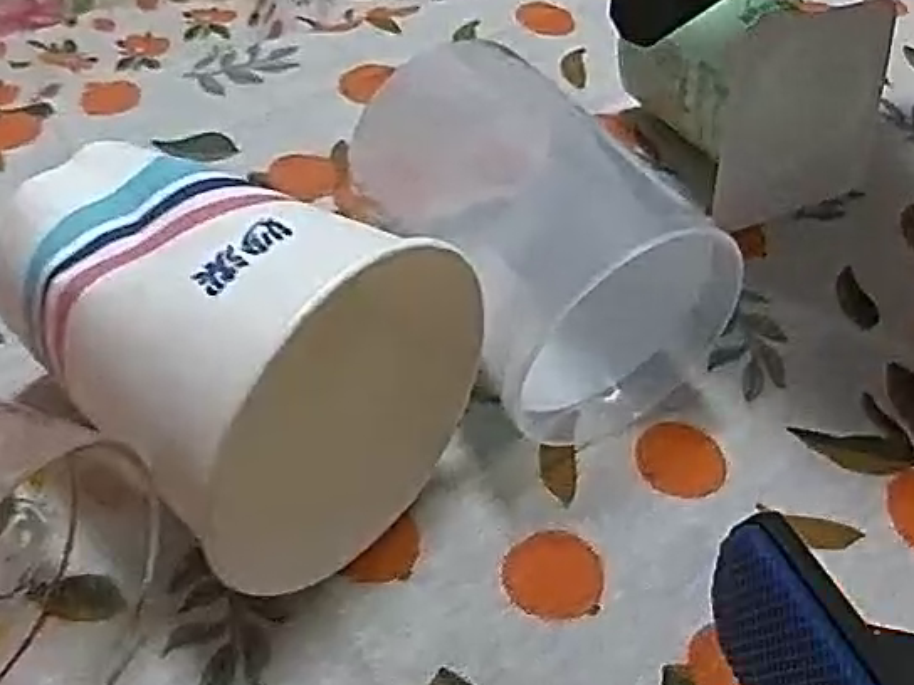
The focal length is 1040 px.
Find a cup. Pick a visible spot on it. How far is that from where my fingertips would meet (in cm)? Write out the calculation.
Where the fingertips would meet: pixel (302, 511), depth ≈ 13.1 cm
Cup: pixel (568, 291), depth ≈ 18.8 cm
Forward = object depth - fingertip depth = 18.8 - 13.1 = 5.7 cm
Right of the fingertips ≈ 4.9 cm
Down from the fingertips ≈ -2.6 cm
Total distance = √(forward² + right² + down²) = √(5.7² + 4.9² + (-2.6)²) = 8.0 cm
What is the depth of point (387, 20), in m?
0.350
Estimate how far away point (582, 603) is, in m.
0.191
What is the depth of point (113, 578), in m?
0.198
